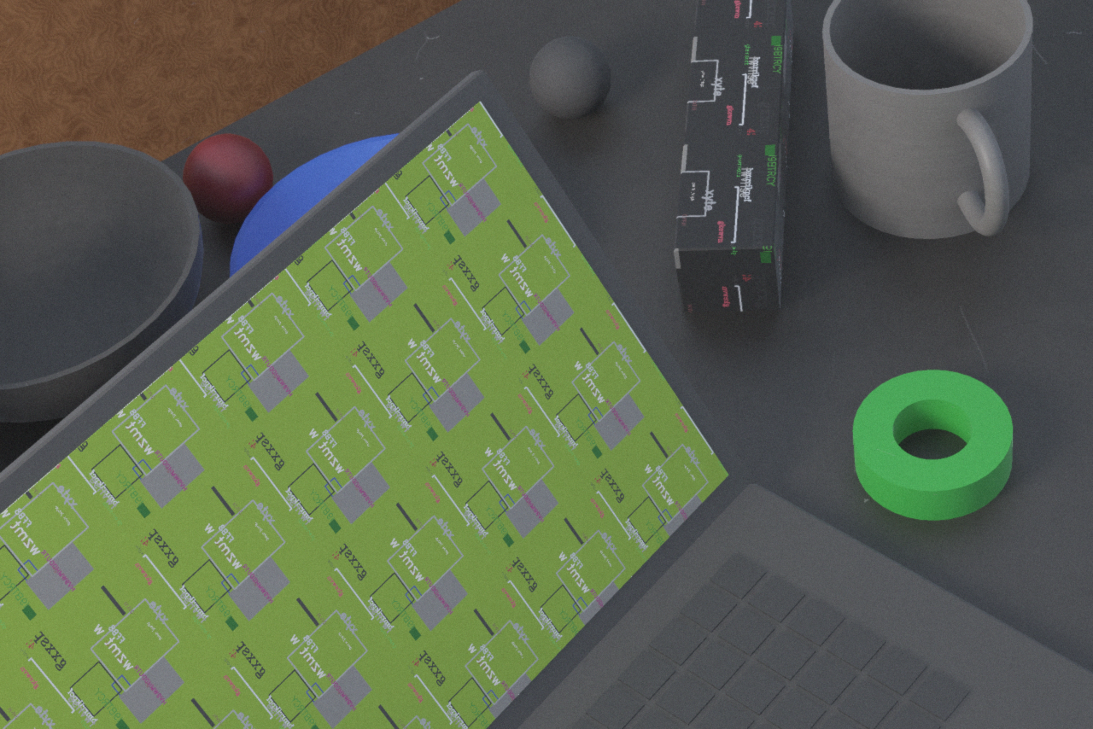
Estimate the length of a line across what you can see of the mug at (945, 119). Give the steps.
Real size ≈ 8.8 cm
Opposite edges: (828, 119), (1030, 119)
Size in pixels = 1030 - 828 = 202 px
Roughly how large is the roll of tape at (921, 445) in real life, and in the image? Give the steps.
Real size ≈ 6.3 cm
Opposite edges: (854, 445), (1012, 445)
Size in pixels = 1012 - 854 = 158 px
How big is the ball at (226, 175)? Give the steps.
Real size ≈ 4.2 cm
Opposite edges: (197, 210), (254, 143)
Size in pixels = √((254 - 197)² + (210 - 143)²) = 88 px
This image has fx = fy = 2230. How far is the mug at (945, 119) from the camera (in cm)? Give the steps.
Distance = focal length × real size / size in pixels = 2230 × 8.8 / 202 = 97.1 cm
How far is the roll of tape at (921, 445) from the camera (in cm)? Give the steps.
Distance = focal length × real size / size in pixels = 2230 × 6.3 / 158 = 88.9 cm
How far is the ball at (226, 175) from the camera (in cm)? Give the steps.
Distance = focal length × real size / size in pixels = 2230 × 4.2 / 88 = 106.4 cm
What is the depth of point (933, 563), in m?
0.885
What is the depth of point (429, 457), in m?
0.829
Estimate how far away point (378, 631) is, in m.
0.816
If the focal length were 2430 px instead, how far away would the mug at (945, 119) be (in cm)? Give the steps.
Distance = focal length × real size / size in pixels = 2430 × 8.8 / 202 = 105.9 cm
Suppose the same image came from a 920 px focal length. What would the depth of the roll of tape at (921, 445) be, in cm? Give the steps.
Distance = focal length × real size / size in pixels = 920 × 6.3 / 158 = 36.7 cm
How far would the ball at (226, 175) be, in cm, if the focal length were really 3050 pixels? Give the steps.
Distance = focal length × real size / size in pixels = 3050 × 4.2 / 88 = 145.6 cm
